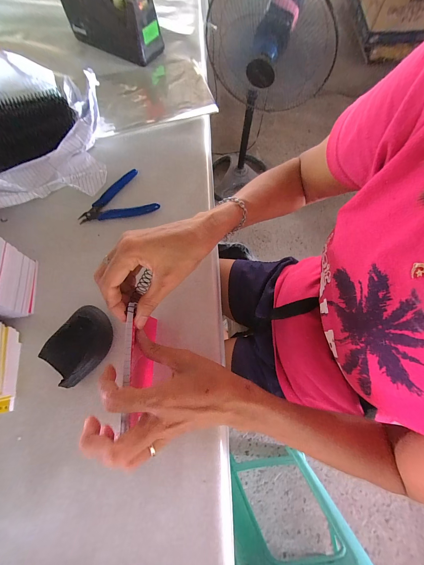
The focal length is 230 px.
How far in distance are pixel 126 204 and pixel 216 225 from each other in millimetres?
195

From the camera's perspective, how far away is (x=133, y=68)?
1.608 feet

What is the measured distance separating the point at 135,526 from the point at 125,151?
1.716ft

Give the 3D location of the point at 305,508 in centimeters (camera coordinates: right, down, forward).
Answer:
(34.5, 83.5, 85.2)

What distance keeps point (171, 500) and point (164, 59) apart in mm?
752

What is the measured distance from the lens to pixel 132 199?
375 mm

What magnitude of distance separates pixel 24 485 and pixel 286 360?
14.94 inches

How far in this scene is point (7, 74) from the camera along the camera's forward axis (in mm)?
403

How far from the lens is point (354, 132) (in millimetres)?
236

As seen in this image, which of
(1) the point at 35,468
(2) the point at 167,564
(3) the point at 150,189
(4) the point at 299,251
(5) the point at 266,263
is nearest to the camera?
(2) the point at 167,564

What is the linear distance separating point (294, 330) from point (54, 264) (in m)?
0.390

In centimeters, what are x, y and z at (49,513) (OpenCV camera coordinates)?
(-17.1, 24.3, 24.3)

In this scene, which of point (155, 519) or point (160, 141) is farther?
point (160, 141)

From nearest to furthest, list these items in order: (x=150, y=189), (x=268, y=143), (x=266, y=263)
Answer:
1. (x=150, y=189)
2. (x=266, y=263)
3. (x=268, y=143)

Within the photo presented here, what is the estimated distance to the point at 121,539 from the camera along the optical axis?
0.235 m

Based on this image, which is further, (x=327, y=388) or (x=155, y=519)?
(x=327, y=388)

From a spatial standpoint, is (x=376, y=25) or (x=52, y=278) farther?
(x=376, y=25)

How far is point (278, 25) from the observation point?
2.274ft

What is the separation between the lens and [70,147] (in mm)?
379

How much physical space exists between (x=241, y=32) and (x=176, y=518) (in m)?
1.076

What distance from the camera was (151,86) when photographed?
0.485 metres

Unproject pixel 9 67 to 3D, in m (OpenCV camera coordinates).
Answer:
(-0.342, -0.364, 0.399)

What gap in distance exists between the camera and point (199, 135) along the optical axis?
42.7 cm
